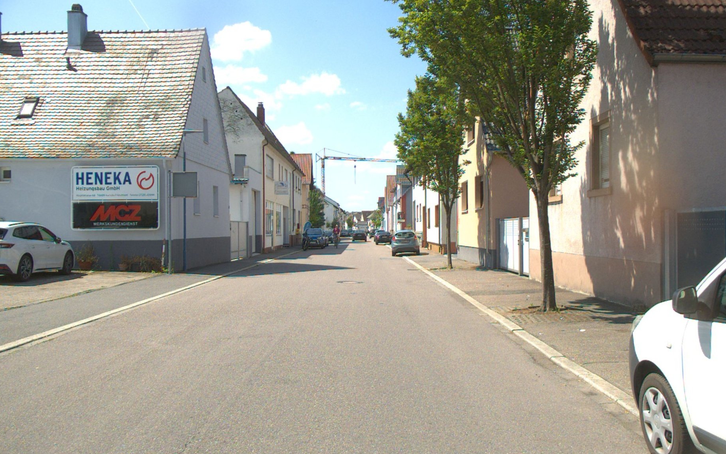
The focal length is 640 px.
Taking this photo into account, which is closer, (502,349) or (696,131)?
(502,349)

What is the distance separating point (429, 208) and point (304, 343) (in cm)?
3763

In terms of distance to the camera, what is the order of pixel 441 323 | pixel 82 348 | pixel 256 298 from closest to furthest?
1. pixel 82 348
2. pixel 441 323
3. pixel 256 298

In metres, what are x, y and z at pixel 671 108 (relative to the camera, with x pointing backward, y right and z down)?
(-10.74, 5.22, -1.91)

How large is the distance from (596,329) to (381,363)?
397 centimetres

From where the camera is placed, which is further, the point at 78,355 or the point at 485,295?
the point at 485,295

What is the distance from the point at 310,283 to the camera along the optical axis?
18.2 m

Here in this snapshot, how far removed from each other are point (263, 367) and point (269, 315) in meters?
4.30

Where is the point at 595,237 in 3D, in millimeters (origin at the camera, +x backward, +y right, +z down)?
(-13695, 5006, 207)

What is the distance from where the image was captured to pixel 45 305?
13.3 meters

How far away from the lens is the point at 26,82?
83.8ft

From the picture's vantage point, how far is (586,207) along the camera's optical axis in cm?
1413

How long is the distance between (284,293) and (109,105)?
1333 cm

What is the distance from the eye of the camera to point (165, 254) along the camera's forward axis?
22.4 meters

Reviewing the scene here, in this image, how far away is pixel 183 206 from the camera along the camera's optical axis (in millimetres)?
23522

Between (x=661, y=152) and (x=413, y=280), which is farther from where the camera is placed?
(x=413, y=280)

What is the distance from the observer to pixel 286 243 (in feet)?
182

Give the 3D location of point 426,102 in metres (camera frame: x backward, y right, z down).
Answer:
(-24.22, 2.42, -4.52)

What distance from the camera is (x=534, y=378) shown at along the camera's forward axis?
670 cm

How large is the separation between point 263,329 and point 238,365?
2.59 meters

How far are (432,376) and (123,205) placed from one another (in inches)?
719

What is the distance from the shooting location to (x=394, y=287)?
55.6 ft

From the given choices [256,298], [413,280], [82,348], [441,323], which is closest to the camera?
[82,348]
